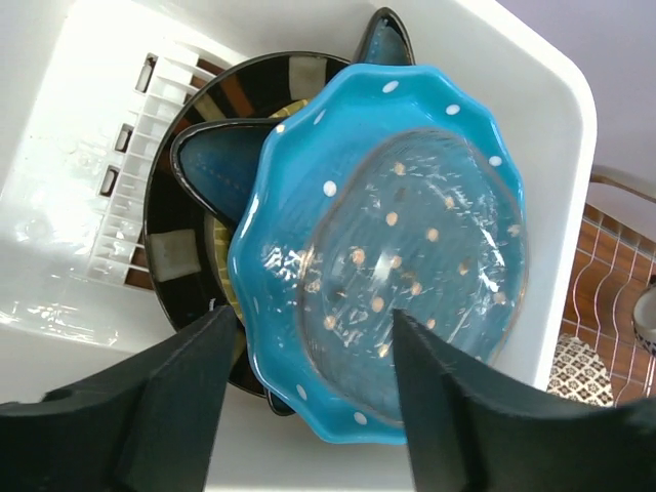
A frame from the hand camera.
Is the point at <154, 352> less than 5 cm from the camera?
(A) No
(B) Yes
(A) No
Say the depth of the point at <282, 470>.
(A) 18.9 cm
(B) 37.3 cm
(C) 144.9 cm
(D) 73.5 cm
(A) 18.9 cm
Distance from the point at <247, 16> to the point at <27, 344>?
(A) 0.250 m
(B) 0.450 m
(A) 0.250 m
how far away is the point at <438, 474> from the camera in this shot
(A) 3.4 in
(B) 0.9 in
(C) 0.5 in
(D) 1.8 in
(A) 3.4 in
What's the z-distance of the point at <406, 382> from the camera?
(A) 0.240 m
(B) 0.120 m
(B) 0.120 m
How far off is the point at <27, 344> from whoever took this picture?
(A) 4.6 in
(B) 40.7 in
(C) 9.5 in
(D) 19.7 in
(C) 9.5 in
